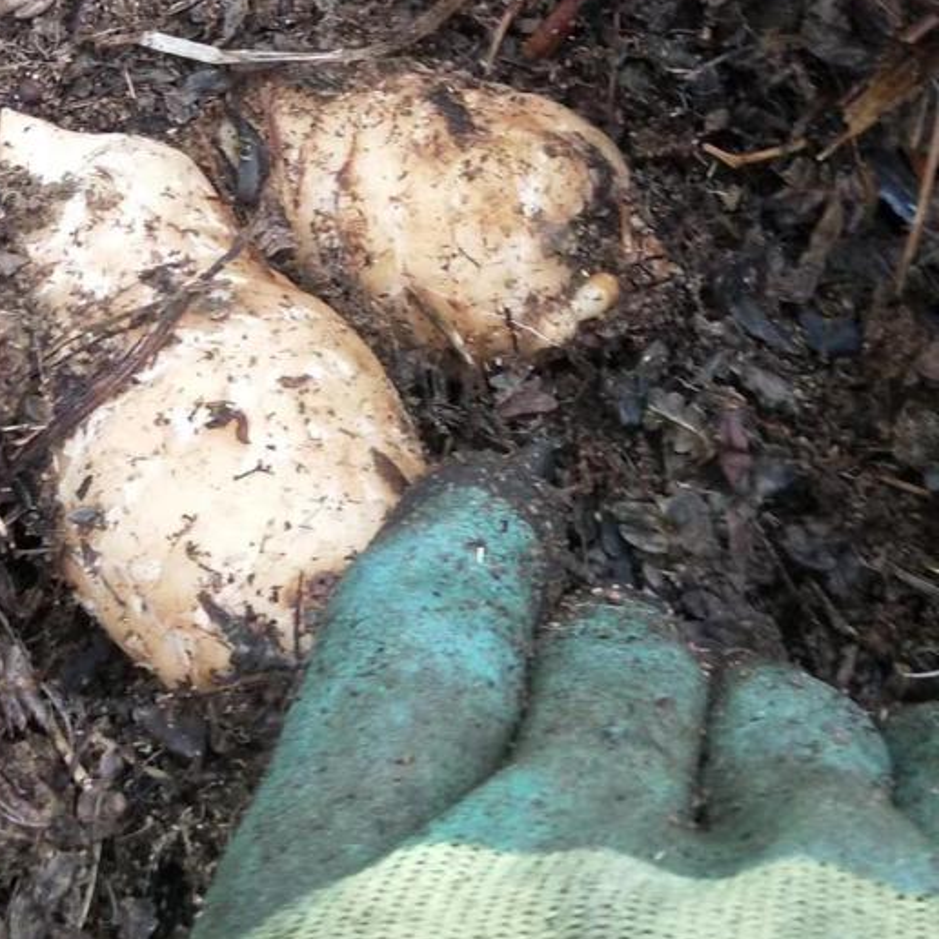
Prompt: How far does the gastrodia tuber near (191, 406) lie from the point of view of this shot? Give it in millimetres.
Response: approximately 316 mm

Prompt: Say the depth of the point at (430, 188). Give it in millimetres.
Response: approximately 336 mm

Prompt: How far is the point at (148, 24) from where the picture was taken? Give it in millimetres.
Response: approximately 355 mm

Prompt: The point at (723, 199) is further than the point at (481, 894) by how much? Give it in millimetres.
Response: approximately 85 mm

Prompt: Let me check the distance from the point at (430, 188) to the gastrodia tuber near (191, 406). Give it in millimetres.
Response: approximately 48 mm

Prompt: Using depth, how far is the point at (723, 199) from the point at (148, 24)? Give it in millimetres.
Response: approximately 88 mm

